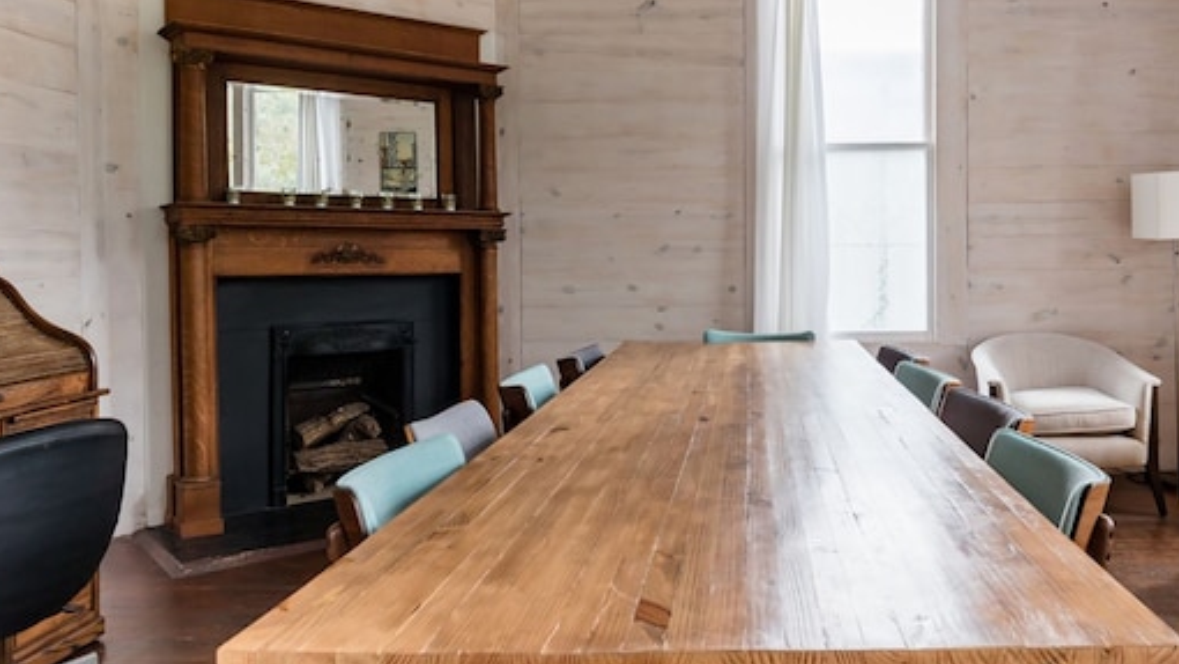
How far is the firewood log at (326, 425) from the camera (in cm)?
460.9
